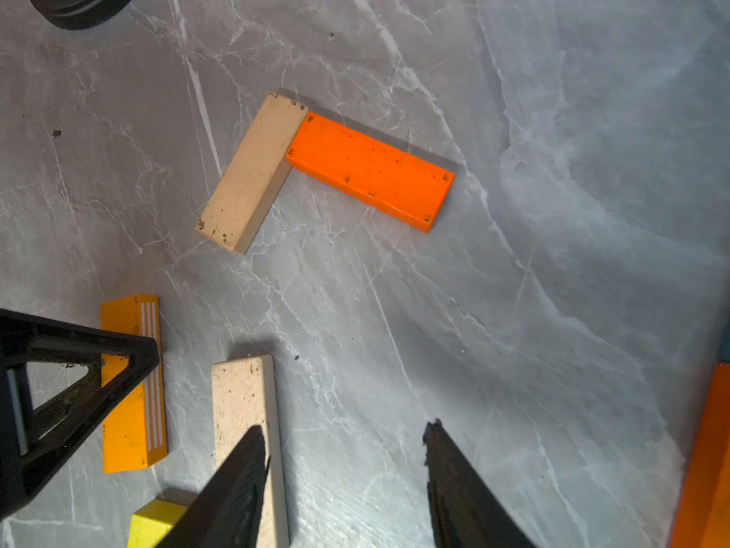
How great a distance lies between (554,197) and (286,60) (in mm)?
178

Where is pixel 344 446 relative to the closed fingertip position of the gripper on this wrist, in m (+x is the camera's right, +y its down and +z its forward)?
(-0.006, 0.032, 0.061)

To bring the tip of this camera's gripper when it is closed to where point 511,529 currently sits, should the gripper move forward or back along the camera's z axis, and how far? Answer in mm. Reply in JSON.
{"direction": "back", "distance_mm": 34}

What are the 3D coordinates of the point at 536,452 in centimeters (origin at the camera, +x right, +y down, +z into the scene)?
(7.8, 7.6, 14.7)

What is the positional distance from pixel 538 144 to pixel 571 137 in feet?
0.05

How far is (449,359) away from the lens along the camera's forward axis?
15.7cm

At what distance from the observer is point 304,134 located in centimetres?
17.0

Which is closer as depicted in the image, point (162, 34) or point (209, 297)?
point (209, 297)

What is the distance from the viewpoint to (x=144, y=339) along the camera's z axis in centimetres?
16.1

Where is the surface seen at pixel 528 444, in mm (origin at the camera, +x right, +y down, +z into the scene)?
(75, 73, 148)

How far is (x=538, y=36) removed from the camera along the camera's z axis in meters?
0.17

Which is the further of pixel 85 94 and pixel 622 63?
pixel 85 94

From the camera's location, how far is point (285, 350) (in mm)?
167

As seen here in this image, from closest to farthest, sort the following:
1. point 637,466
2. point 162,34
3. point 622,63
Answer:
point 637,466 → point 622,63 → point 162,34

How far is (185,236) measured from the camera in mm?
186

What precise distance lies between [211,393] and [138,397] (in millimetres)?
45

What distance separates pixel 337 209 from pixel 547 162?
113mm

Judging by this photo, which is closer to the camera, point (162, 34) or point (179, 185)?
point (179, 185)

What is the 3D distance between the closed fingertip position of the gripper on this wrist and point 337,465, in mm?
73

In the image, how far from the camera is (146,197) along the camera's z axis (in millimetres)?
195

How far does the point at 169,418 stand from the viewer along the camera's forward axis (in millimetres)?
171

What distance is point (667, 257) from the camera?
15.2cm

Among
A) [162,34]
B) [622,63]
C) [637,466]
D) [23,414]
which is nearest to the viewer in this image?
[23,414]

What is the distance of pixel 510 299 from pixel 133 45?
306mm

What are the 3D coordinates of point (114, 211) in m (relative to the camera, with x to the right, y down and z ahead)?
(-0.171, -0.039, 0.197)

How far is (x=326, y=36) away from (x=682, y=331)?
240mm

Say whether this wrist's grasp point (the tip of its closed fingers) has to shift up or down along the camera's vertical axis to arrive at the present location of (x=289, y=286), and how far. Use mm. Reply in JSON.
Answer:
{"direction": "up", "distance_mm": 43}
